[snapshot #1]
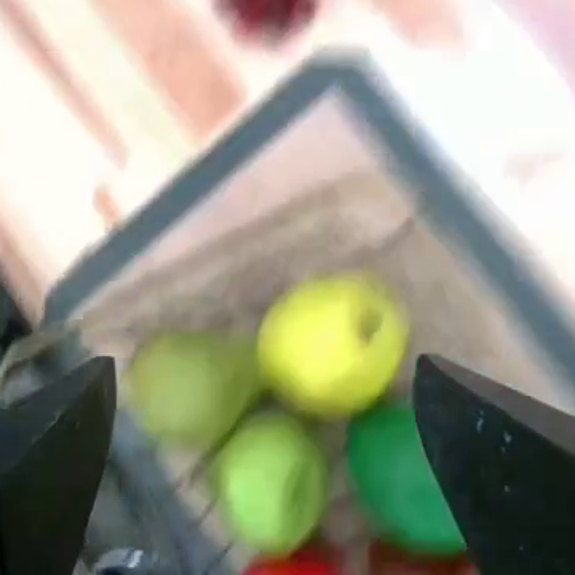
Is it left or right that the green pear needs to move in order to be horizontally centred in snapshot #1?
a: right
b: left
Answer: a: right
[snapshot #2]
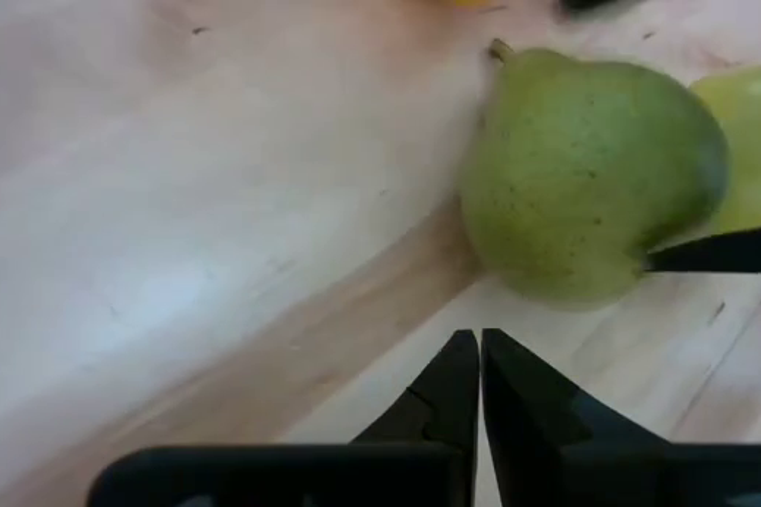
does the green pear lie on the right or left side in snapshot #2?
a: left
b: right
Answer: b: right
